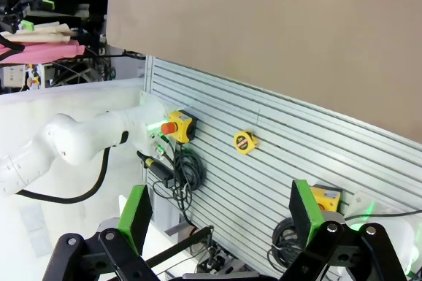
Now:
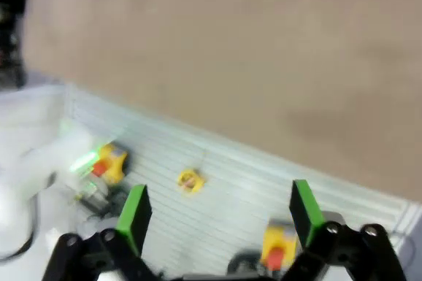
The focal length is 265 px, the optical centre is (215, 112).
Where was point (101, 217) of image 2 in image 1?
[166, 183]
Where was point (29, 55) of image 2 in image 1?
[111, 36]
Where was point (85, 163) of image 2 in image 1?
[155, 128]
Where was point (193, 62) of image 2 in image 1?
[236, 24]
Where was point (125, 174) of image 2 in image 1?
[189, 140]
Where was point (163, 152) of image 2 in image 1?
[222, 118]
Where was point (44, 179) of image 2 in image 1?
[116, 136]
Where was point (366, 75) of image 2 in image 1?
[376, 18]
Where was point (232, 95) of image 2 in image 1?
[266, 48]
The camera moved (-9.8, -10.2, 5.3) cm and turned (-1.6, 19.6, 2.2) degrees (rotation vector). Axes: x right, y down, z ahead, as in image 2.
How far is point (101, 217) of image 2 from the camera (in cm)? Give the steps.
In image 1: (166, 183)
Lens distortion: too large to triangulate
Estimated depth ≈ 77.6 cm
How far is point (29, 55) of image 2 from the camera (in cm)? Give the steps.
In image 1: (111, 36)
Lens distortion: too large to triangulate
Estimated depth ≈ 62.2 cm
